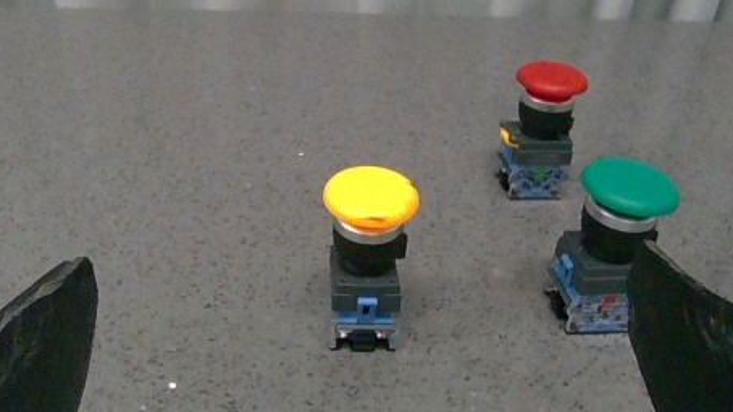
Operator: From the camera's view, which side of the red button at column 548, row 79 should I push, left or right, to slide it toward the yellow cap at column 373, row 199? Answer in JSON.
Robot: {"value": "right"}
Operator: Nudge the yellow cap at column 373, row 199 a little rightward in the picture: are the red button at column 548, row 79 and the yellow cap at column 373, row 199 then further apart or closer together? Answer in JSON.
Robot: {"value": "closer together"}
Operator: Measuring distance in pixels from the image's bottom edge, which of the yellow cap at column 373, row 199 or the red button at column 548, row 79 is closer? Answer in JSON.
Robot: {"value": "the yellow cap"}
